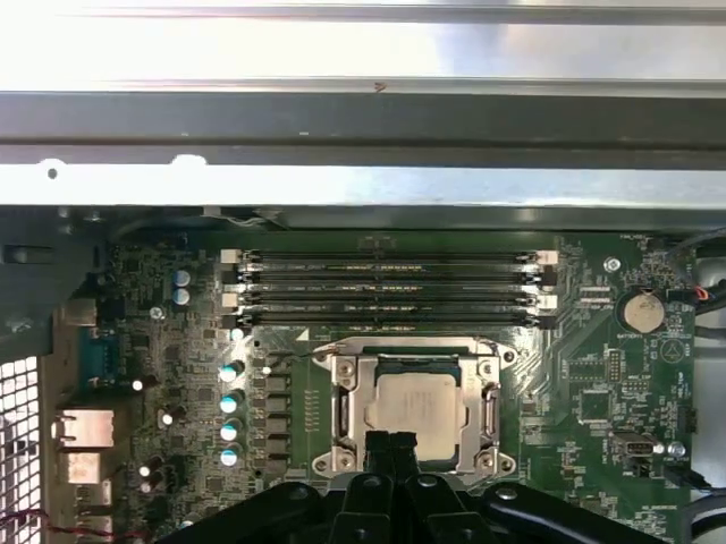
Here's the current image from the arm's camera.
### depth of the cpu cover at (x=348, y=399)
22.0 cm.

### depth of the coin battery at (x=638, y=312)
22.1 cm.

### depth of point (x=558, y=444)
22.8 cm.

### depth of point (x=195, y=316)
22.4 cm.

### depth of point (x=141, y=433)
22.5 cm.

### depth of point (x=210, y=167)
7.5 cm.

